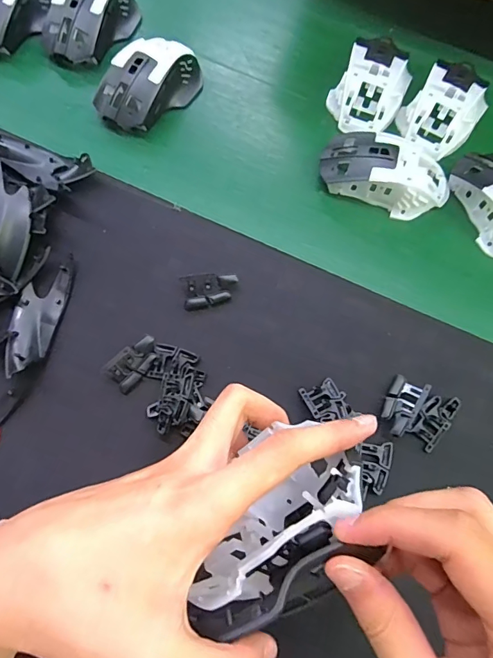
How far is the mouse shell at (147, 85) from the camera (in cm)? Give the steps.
Endpoints: (98, 85), (203, 85)
True size: about 9.7 cm
Size in the image = 203 - 98 = 105 px
Focal length: about 430 px
Distance from the camera = focal length * true size / size in the image = 430 * 9.7 / 105 = 39.7 cm
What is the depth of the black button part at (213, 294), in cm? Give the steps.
Endpoints: (183, 289), (238, 281)
True size: about 4.4 cm
Size in the image = sqrt((238 - 183)^2 + (289 - 281)^2) = 56 px
Distance from the camera = focal length * true size / size in the image = 430 * 4.4 / 56 = 33.8 cm
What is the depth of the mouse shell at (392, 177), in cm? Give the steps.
Endpoints: (323, 150), (447, 200)
True size: about 11.7 cm
Size in the image = sqrt((447 - 323)^2 + (200 - 150)^2) = 134 px
Distance from the camera = focal length * true size / size in the image = 430 * 11.7 / 134 = 37.5 cm
